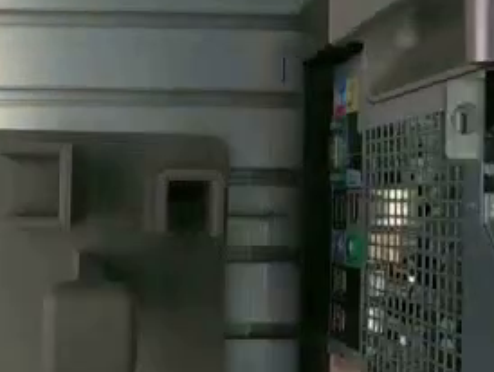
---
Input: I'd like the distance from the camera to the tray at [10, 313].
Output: 330 mm
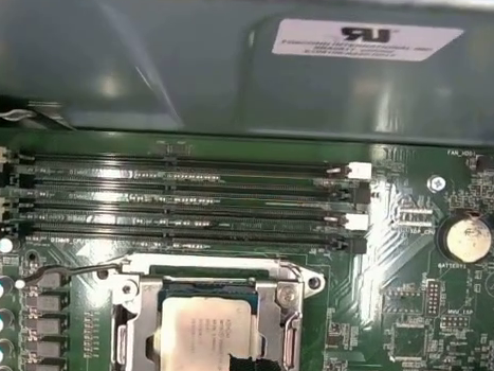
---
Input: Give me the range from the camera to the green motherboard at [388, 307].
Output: 191 mm
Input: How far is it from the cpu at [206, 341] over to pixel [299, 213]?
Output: 69 mm
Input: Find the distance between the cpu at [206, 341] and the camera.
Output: 178 mm
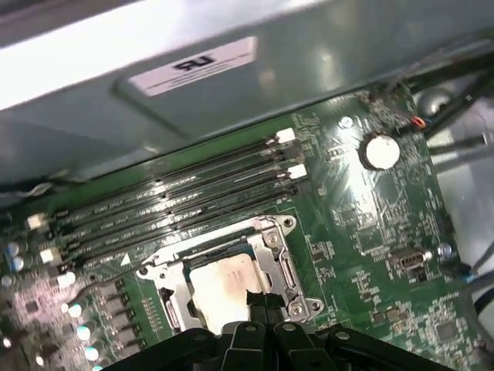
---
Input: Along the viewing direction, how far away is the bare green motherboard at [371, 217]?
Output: 191 mm
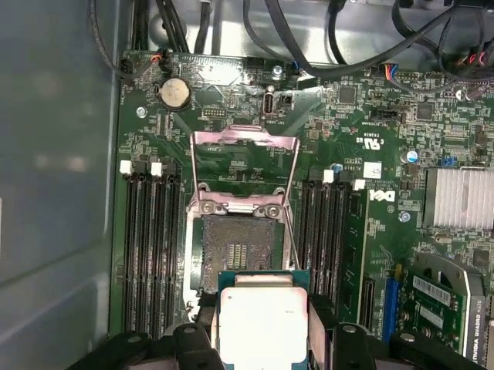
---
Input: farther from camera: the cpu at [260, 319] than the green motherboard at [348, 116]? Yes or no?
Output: No
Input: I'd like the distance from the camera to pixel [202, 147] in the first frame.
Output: 367 mm
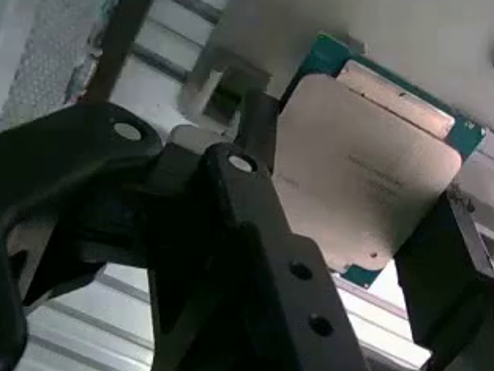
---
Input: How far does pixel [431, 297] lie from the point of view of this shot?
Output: 136 mm
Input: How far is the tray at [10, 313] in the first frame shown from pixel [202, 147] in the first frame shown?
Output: 127 mm
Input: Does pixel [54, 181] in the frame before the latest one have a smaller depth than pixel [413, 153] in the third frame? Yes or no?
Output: Yes
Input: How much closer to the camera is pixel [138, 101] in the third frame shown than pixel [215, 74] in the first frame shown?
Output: 285 mm
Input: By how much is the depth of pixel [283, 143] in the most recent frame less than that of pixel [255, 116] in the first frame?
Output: 231 mm
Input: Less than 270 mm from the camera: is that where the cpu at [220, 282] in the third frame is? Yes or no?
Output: Yes
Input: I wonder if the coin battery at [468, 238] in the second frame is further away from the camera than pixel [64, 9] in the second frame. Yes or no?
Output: Yes
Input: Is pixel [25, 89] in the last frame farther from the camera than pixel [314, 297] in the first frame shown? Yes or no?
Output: No
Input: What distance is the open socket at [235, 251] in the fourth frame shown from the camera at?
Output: 221 mm
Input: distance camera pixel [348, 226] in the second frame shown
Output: 173 mm
